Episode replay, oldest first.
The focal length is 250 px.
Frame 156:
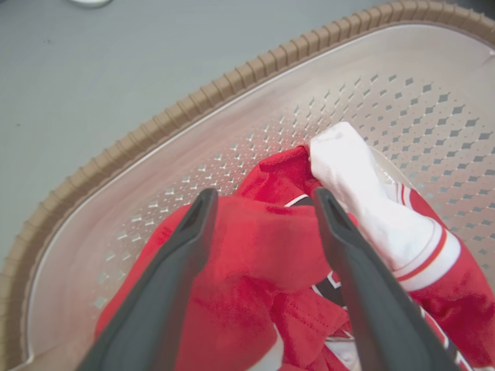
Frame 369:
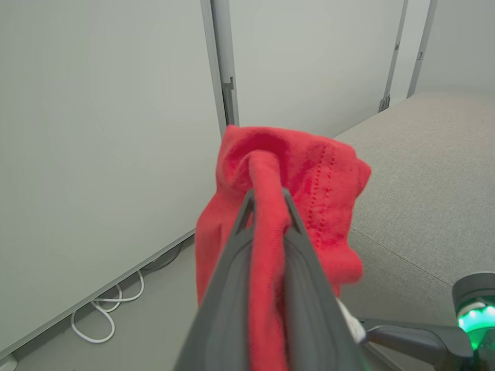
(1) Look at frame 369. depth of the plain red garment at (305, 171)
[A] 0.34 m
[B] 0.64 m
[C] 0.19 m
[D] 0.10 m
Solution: [D]
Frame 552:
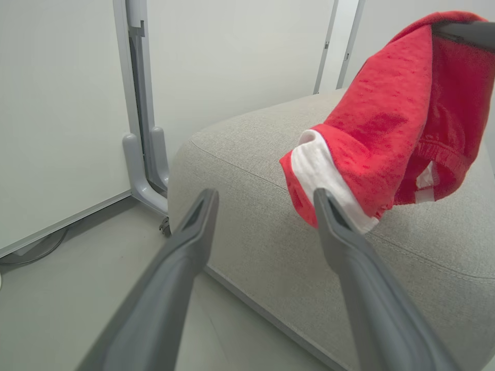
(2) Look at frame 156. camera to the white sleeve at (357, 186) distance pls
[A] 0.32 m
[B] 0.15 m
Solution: [B]
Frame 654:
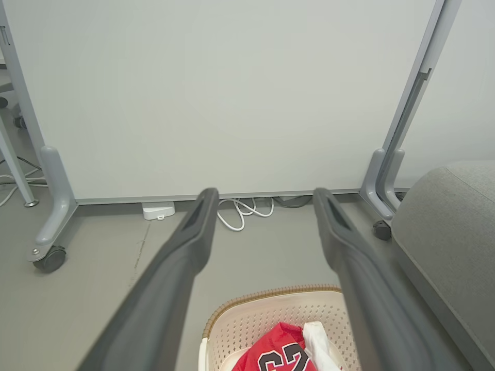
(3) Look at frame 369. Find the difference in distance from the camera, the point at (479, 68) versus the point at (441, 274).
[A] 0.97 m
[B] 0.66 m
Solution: [B]
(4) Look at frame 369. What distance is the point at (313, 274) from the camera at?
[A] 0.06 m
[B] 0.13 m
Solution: [A]
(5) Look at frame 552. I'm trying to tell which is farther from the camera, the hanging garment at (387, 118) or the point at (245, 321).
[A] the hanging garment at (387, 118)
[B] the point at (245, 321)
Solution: [B]
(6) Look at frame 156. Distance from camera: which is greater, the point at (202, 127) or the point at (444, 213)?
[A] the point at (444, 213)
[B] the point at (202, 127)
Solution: [A]
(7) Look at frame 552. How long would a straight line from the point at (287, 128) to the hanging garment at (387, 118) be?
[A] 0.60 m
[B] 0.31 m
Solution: [B]
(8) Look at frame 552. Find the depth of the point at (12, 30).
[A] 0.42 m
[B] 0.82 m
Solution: [A]
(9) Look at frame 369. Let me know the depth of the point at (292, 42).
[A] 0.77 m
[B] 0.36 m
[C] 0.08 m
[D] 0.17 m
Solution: [A]
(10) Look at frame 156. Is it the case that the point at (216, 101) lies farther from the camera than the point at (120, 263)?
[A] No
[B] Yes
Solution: [A]
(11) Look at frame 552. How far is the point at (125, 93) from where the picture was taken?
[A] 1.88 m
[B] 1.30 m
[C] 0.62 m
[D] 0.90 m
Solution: [C]
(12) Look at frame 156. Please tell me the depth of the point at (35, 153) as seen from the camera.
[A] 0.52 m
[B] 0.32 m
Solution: [B]
